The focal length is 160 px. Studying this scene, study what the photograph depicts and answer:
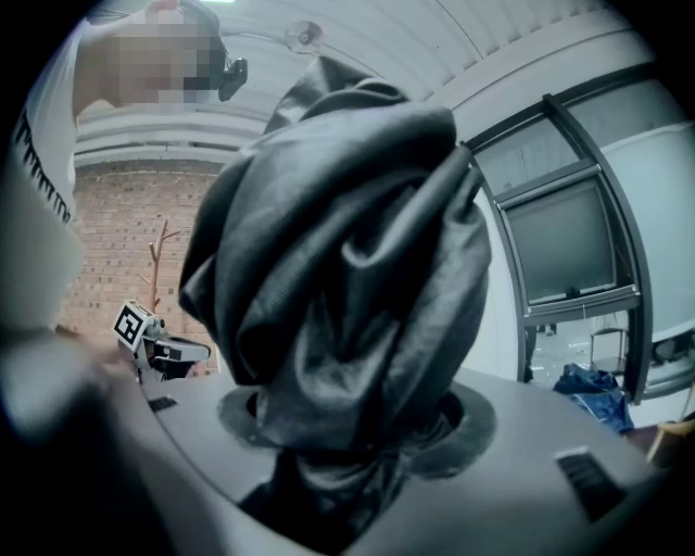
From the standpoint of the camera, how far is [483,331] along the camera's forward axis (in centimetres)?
80.0

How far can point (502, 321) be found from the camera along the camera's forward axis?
0.720 m

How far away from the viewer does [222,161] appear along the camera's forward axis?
1.016 meters

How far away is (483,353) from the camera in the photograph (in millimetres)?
782

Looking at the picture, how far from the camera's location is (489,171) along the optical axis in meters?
1.035

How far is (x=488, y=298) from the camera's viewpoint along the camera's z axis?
0.796 metres

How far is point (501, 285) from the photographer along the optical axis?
29.07 inches

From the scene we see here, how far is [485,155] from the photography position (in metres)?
1.029

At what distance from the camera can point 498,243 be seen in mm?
748

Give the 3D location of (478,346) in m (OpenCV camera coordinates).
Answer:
(0.770, 0.429, 0.813)
